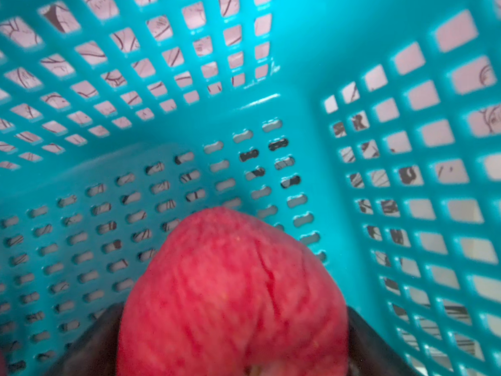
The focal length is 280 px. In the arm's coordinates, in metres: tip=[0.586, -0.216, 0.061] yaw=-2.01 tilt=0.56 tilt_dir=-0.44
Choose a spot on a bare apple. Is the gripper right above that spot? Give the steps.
Bare apple: at (231, 306)
Going straight down, the gripper lands at: (232, 321)
Offset right in the picture: about 0.000 m
Offset up in the picture: about 0.017 m
Picture right, in the arm's axes = (cos(yaw), sin(yaw)) = (cos(-2.01), sin(-2.01)) = (-0.425, -0.905)
Picture up, in the arm's axes = (-sin(yaw), cos(yaw)) = (0.905, -0.425)
Move = offset right * picture right + offset up * picture up = 0.000 * (-0.425, -0.905) + 0.017 * (0.905, -0.425) = (0.015, -0.007) m
New position = tip + move = (0.586, -0.216) + (0.015, -0.007) = (0.601, -0.223) m
Length of the move = sqrt(0.015^2 + (-0.007)^2) = 0.017 m
Lined up (within 0.02 m)? 0.017 < 0.02, so yes
